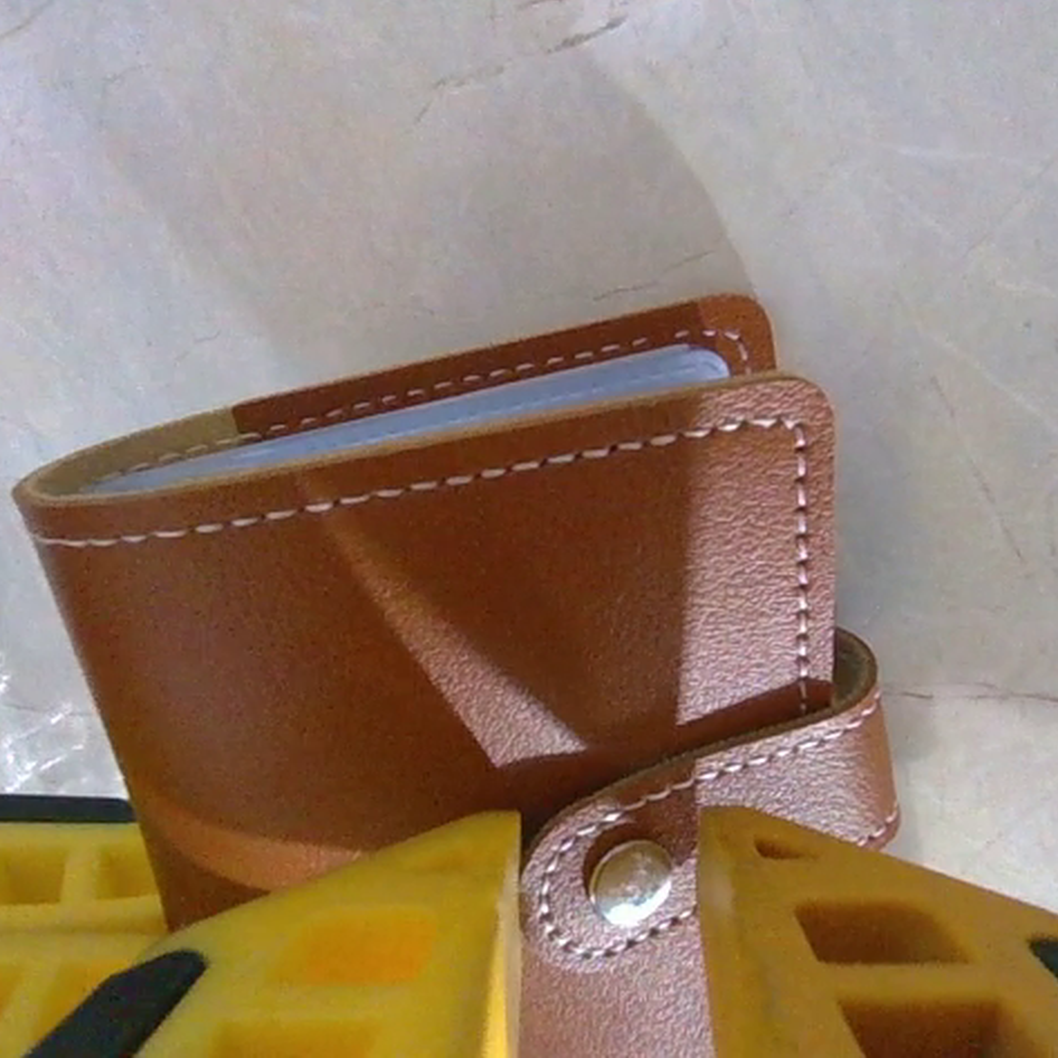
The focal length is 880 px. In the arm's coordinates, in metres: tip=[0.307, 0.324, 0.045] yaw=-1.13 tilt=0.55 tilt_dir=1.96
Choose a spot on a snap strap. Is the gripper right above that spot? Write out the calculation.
Snap strap: at (757, 777)
Where the gripper would land: (614, 855)
Error right in the picture ≈ 0.012 m
Error up in the picture ≈ 0.009 m
Picture right, in the arm's axes = (cos(yaw), sin(yaw)) = (cos(-1.13), sin(-1.13)) = (0.427, -0.904)
Picture up, in the arm's axes = (-sin(yaw), cos(yaw)) = (0.904, 0.427)
Move = error right * picture right + error up * picture up = 0.012 * (0.427, -0.904) + 0.009 * (0.904, 0.427) = (0.013, -0.007) m
Goal = tip + move = (0.307, 0.324) + (0.013, -0.007) = (0.320, 0.317) m
Length of the move = sqrt(0.013^2 + (-0.007)^2) = 0.015 m
Lined up (within 0.02 m)? 0.015 < 0.02, so yes
